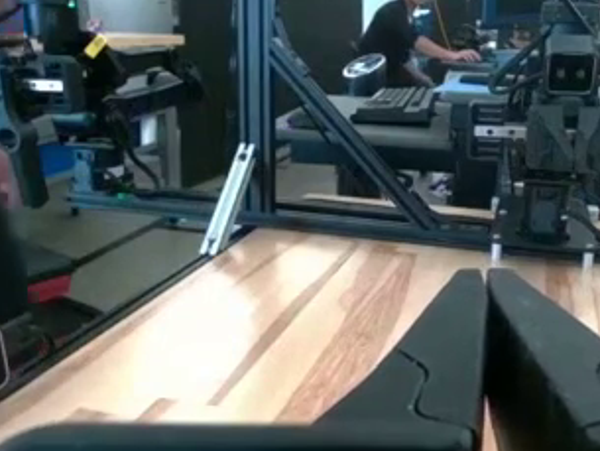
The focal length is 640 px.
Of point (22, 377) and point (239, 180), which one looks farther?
point (239, 180)

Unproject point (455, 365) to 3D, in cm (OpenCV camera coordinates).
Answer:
(1.7, 1.5, 6.9)

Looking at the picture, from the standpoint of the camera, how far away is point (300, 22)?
411.2cm

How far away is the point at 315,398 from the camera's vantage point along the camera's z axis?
46.8 cm

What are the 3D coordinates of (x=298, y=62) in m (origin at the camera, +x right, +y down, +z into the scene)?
(0.000, -0.197, 0.773)

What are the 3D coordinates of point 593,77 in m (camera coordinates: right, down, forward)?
(0.267, -0.135, 0.539)

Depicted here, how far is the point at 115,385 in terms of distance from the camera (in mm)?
496

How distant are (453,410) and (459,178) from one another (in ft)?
3.507

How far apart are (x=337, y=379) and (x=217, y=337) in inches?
4.73

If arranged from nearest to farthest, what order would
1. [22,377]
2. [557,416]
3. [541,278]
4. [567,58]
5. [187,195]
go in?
[557,416] → [22,377] → [567,58] → [541,278] → [187,195]

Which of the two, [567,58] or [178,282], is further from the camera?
[178,282]

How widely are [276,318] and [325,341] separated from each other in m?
0.062

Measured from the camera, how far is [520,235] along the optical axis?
72.4cm

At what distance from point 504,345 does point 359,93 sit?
1.764m

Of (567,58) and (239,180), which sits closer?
(567,58)

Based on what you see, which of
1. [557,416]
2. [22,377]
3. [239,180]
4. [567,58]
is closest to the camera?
[557,416]

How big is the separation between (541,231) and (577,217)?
4.9 centimetres

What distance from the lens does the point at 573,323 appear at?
0.255 feet

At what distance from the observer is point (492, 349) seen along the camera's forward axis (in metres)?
0.087

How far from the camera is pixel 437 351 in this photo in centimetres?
7.3

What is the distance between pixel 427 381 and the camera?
66 millimetres

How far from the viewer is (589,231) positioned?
2.342 feet
